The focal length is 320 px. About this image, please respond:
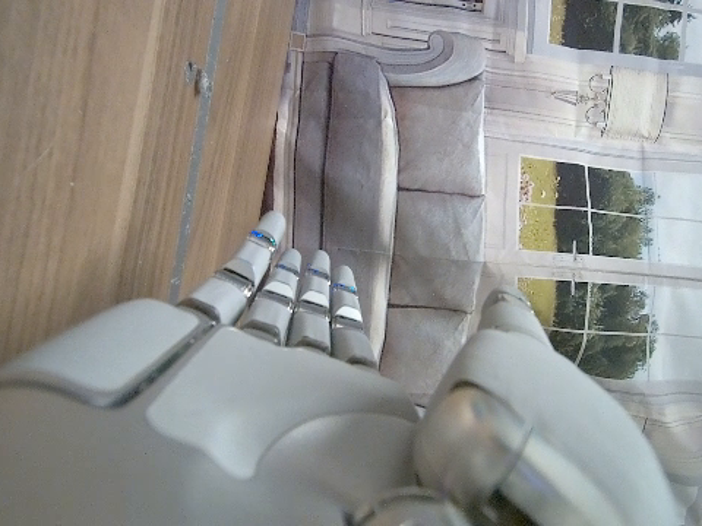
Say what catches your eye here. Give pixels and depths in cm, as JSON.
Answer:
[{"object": "tabletop", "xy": [44, 162], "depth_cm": 14.0}]

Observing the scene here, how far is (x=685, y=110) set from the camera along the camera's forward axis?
557 mm

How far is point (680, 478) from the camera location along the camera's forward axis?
1.818ft

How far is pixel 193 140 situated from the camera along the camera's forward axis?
26.7 centimetres

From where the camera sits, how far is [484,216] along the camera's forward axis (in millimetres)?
524

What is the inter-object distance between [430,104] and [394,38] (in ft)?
0.39

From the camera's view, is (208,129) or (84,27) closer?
(84,27)

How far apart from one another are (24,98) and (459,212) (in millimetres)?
495

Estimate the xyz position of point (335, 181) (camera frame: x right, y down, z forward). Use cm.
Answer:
(-2.3, -12.0, 53.1)

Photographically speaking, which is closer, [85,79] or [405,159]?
[85,79]

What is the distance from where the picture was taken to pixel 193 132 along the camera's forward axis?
0.868 ft

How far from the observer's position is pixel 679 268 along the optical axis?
0.54 m

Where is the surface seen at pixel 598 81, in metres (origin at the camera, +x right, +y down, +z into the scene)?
(0.438, -0.296, 0.555)

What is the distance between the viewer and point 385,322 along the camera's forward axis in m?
0.56

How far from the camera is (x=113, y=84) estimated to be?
0.17 m

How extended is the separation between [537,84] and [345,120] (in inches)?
13.35

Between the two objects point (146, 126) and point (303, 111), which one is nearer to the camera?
point (146, 126)

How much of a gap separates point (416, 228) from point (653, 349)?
46.6cm
